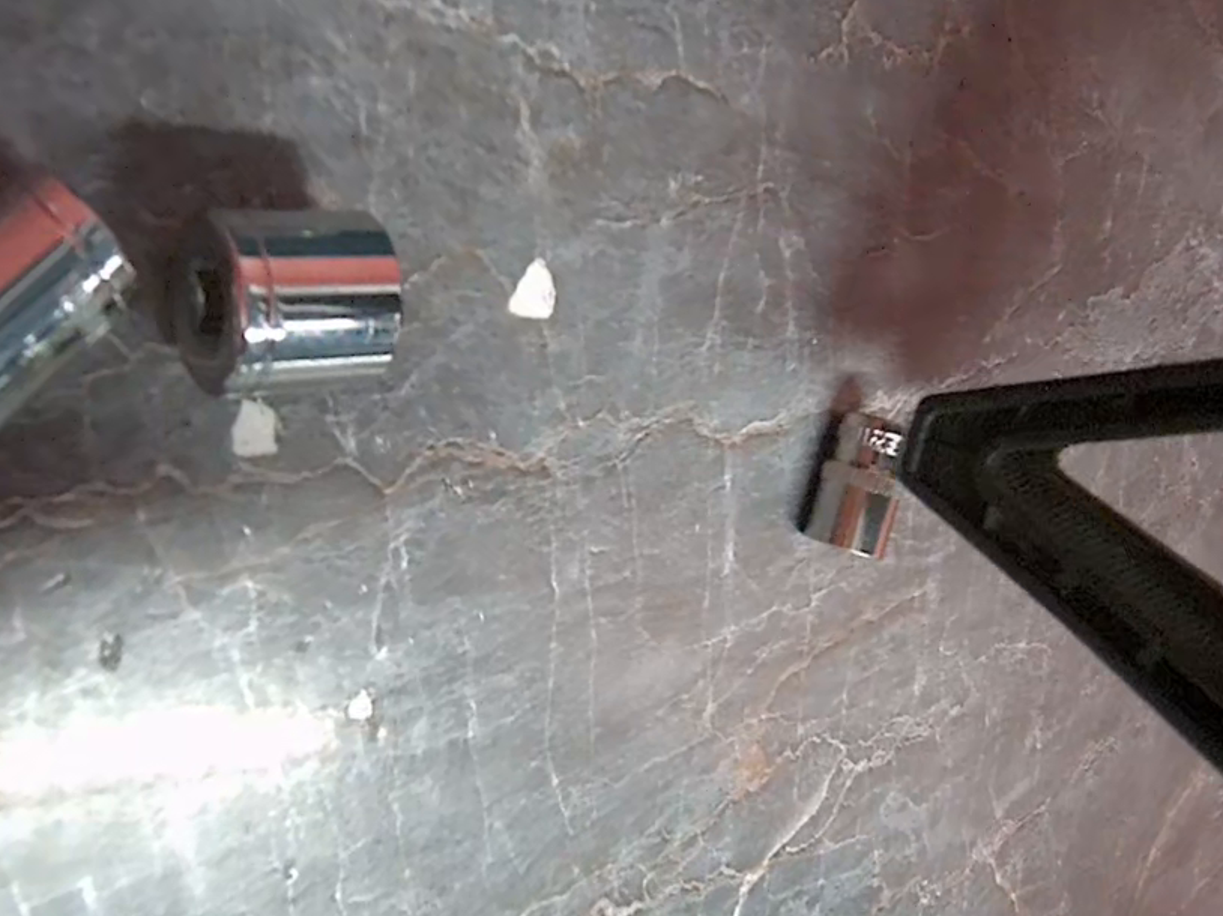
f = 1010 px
How long is it, the shiny socket at pixel <289, 286>? I need it in centimeters. Tell me briefly. -> It measures roughly 2.6 centimetres.
Give me the depth of the shiny socket at pixel <289, 286>. I need it in centimeters. Tell me briefly. -> It's 10.9 centimetres away.
